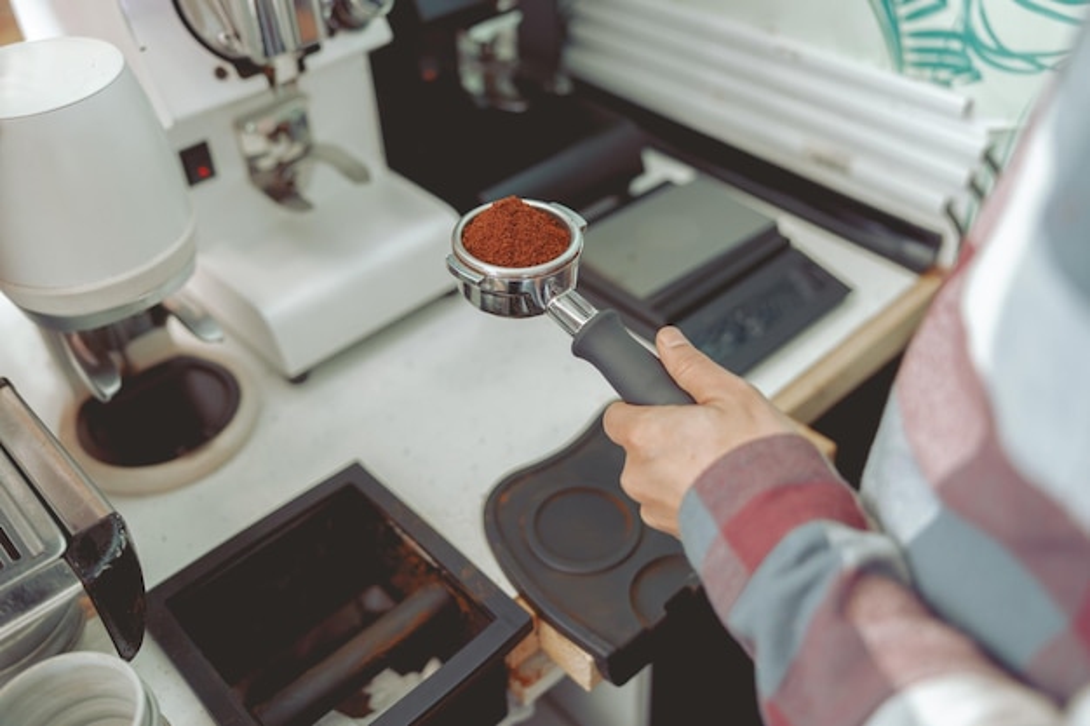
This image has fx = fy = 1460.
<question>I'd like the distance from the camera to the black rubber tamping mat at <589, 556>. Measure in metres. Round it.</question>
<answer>about 0.87 m</answer>
